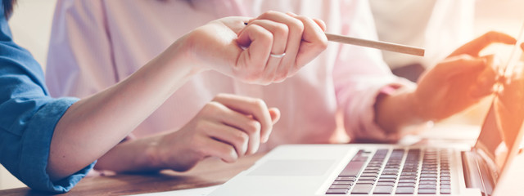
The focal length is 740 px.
Tell me the distance from the viewpoint to the shirt cuff seen at (42, 149).

The depth is 68 cm.

How distant is the touchpad seen at (293, 167) from the pencil seen at (377, 44)?

approx 15 cm

